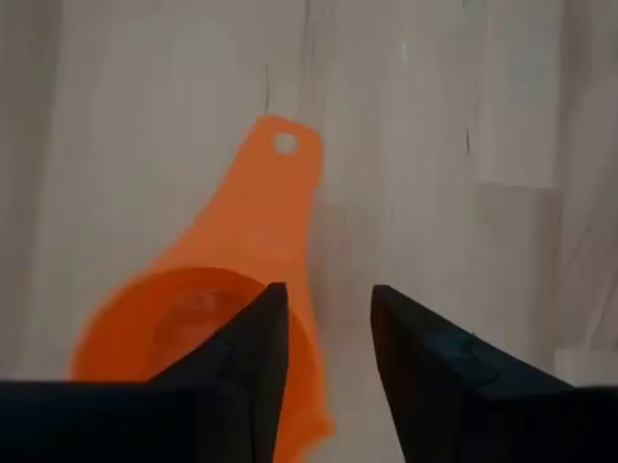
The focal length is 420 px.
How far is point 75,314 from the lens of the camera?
184mm

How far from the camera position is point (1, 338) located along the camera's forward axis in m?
0.179

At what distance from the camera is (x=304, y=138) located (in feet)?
0.655

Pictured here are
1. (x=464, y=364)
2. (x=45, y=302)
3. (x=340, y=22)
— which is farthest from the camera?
(x=340, y=22)

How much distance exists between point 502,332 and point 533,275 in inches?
1.28

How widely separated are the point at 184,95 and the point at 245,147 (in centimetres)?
3.7

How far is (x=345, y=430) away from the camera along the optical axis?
0.194 meters

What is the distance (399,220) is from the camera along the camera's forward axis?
0.203m

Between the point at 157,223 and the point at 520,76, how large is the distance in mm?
195

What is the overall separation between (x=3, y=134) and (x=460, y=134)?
0.216 metres

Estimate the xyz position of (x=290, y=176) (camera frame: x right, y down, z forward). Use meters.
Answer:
(-0.009, -0.025, 0.195)

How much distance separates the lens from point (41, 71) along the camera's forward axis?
18.9cm

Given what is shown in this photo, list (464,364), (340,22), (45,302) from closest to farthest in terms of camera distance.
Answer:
(464,364) → (45,302) → (340,22)

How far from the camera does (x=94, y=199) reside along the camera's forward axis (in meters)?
0.188

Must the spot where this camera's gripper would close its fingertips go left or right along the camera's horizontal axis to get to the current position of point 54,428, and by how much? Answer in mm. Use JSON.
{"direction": "left", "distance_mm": 30}

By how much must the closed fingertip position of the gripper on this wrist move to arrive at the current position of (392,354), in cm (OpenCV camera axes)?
(1.0, 0.7, -1.9)

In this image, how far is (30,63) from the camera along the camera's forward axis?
7.41 inches

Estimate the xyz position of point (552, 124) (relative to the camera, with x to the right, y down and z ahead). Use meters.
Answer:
(0.125, -0.055, 0.215)

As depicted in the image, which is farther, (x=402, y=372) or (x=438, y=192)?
(x=438, y=192)

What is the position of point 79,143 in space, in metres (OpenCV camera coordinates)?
(-0.106, -0.041, 0.188)

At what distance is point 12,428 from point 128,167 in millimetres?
172

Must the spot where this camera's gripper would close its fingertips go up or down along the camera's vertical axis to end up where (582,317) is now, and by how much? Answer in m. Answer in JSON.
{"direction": "down", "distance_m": 0.023}

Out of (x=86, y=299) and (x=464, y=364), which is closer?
(x=464, y=364)

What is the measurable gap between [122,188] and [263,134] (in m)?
0.069

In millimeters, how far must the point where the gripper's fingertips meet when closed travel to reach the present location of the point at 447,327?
34

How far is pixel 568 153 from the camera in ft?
0.707

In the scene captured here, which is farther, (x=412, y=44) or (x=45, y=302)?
(x=412, y=44)
